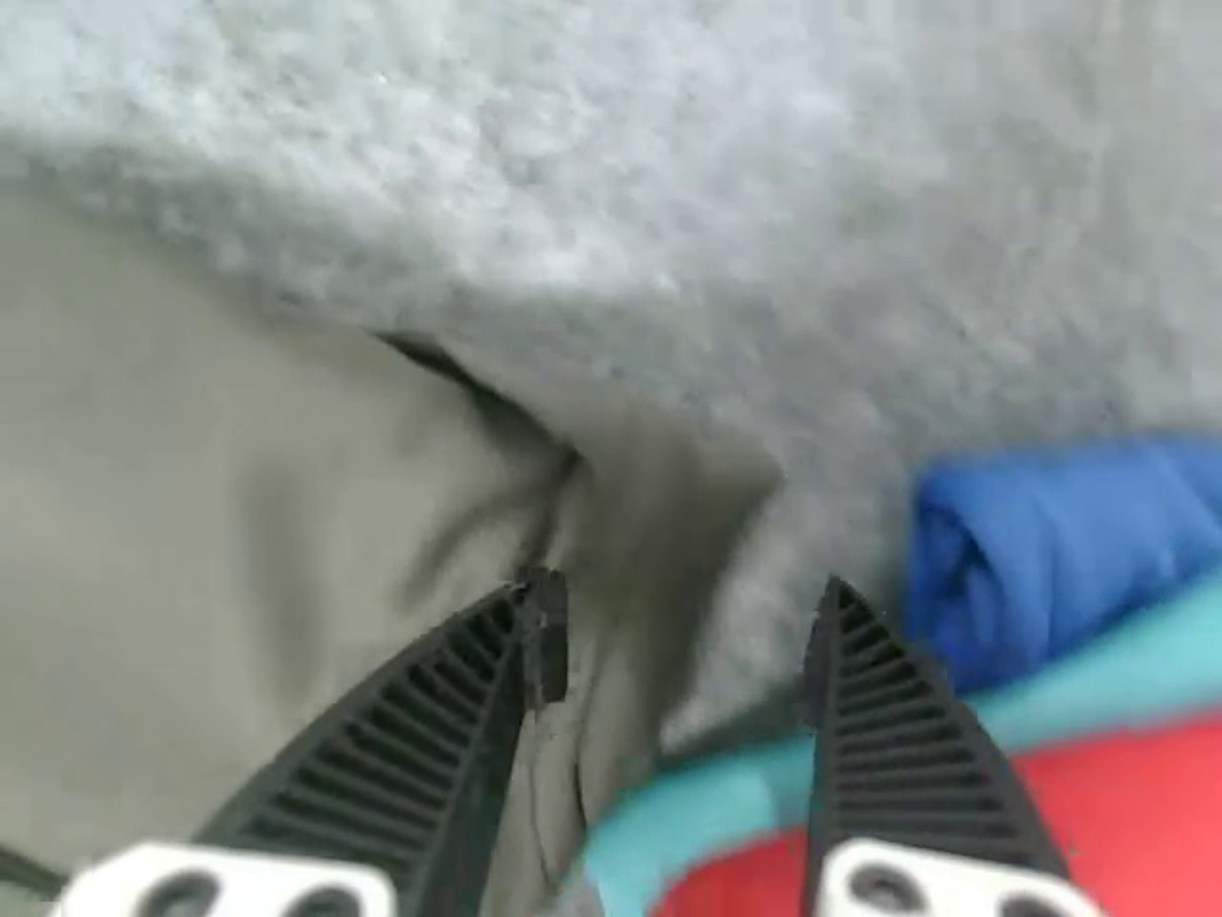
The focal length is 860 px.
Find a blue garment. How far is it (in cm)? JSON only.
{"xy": [1070, 545], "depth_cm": 12.4}
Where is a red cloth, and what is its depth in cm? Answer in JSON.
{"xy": [1108, 824], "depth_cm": 10.3}
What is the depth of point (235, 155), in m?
0.133
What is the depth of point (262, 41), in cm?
12.9
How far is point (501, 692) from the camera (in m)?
0.104
